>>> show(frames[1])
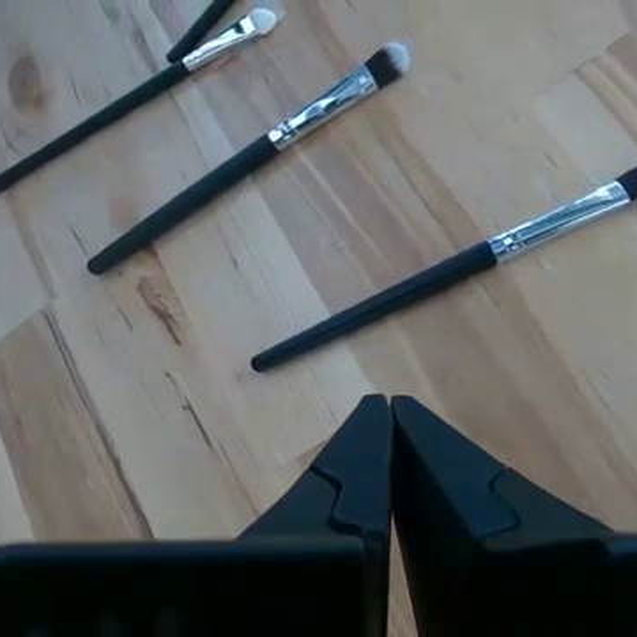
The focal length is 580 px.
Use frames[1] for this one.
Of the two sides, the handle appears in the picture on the right.
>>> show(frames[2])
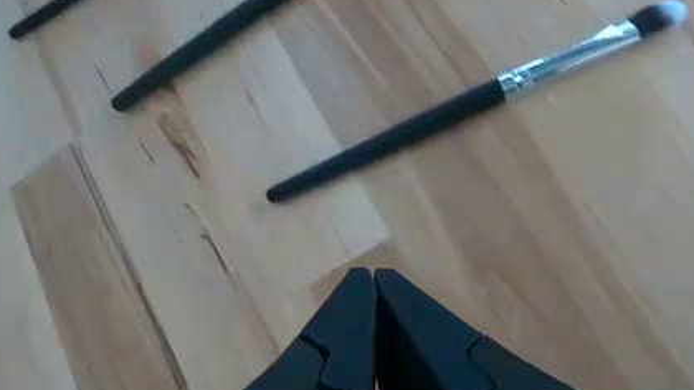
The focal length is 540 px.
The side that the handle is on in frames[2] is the right.
